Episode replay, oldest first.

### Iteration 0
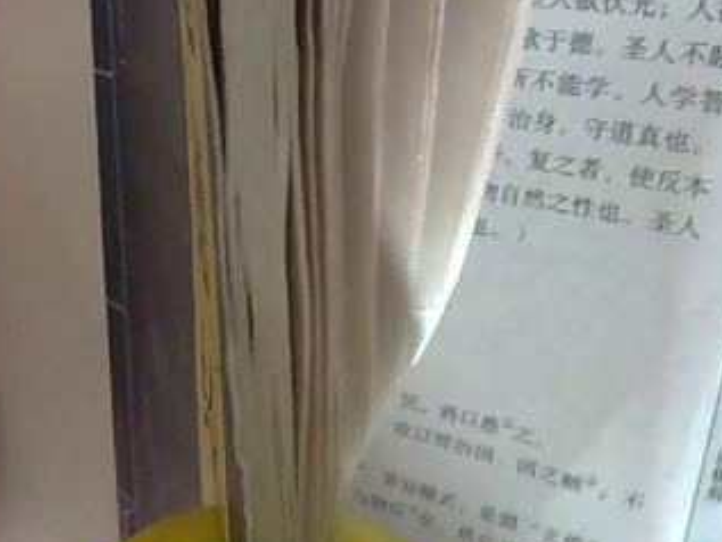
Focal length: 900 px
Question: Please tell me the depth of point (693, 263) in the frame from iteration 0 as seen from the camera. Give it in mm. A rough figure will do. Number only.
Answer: 177

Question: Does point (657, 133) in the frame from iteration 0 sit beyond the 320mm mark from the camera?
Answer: no


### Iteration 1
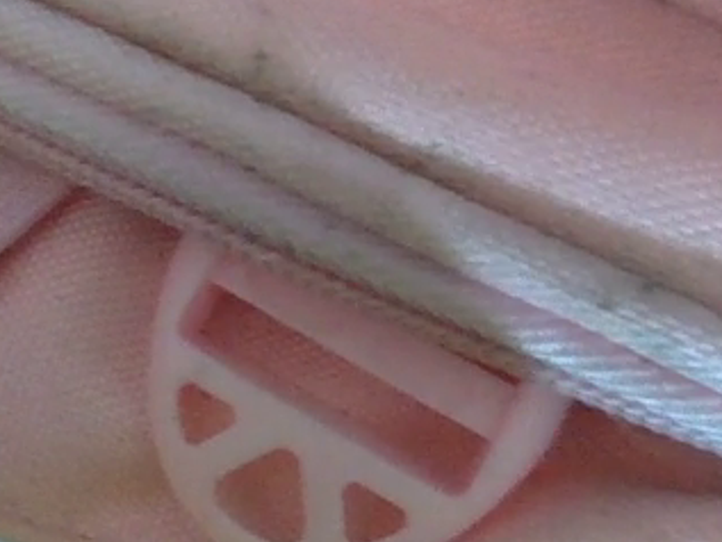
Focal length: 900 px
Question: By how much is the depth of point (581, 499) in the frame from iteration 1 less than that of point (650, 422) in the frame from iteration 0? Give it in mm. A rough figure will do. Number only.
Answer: 114


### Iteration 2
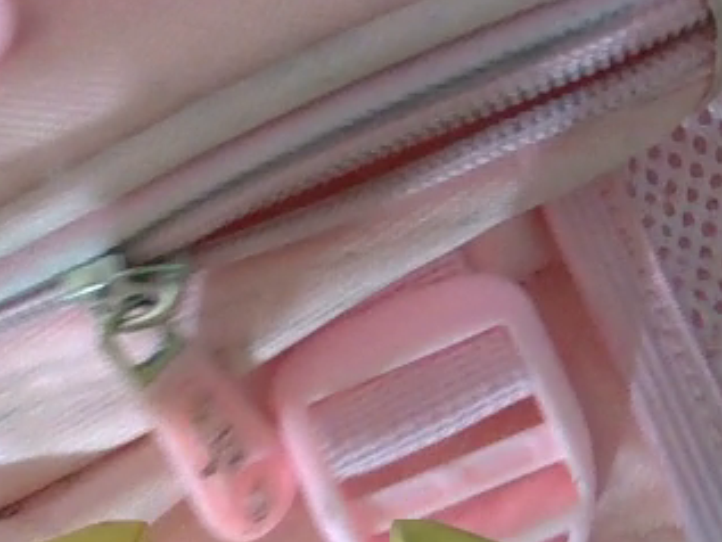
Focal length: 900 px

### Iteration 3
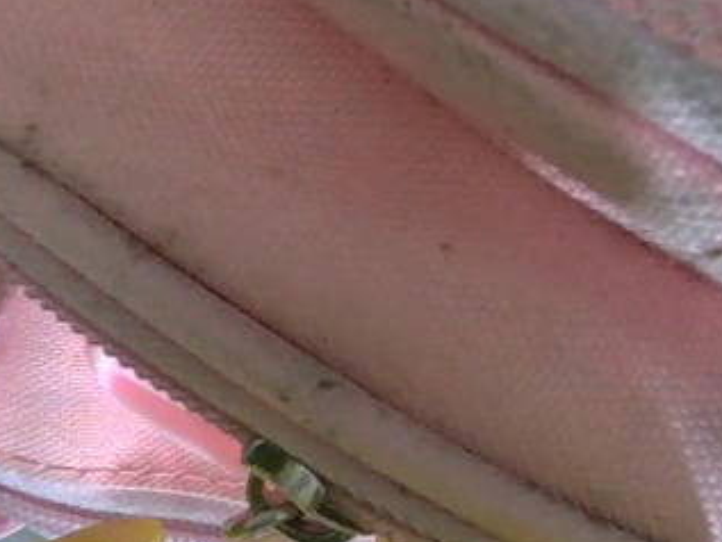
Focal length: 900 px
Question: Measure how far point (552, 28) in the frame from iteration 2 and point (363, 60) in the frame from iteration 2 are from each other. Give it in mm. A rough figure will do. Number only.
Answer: 20


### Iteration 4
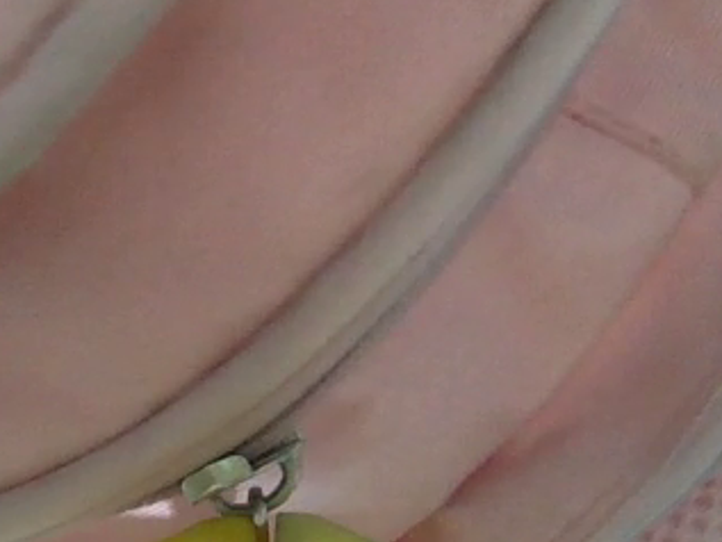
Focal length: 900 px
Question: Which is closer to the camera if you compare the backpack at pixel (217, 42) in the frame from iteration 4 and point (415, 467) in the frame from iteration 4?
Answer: backpack at pixel (217, 42) in the frame from iteration 4

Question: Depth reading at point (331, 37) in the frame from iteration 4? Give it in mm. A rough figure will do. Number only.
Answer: 96

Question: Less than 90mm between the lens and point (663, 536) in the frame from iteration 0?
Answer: no

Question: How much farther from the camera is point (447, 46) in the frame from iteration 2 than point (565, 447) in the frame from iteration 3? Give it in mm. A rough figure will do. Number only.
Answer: 21

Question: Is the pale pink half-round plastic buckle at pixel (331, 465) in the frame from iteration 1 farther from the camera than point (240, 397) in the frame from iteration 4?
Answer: no

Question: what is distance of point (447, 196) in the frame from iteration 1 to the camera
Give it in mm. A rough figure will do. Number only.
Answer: 62

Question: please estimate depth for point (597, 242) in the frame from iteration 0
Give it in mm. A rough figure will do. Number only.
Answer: 183

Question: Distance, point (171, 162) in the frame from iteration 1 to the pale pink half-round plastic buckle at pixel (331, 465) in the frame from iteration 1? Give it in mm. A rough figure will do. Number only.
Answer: 24

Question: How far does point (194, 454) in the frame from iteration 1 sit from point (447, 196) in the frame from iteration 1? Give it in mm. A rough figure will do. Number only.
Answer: 26

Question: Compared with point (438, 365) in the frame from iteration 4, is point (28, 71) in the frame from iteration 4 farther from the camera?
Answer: no

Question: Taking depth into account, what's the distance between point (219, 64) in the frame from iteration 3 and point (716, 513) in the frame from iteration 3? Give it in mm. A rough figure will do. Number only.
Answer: 54

